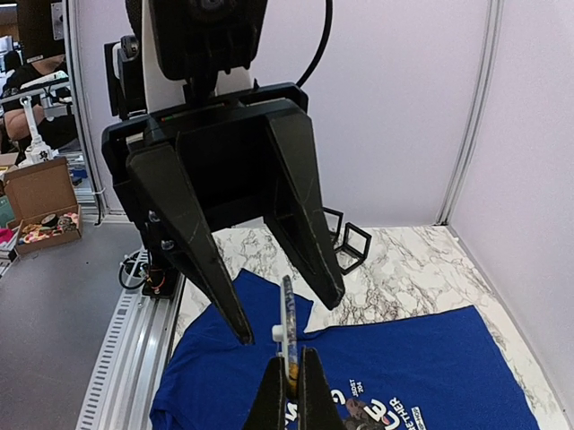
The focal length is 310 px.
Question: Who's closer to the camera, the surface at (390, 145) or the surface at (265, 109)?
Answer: The surface at (265, 109)

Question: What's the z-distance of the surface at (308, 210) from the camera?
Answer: Roughly 113 mm

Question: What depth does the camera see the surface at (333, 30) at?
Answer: Roughly 602 mm

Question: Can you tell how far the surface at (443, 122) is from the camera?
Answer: Roughly 730 mm

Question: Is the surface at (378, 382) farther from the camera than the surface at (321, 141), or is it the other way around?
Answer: The surface at (321, 141)

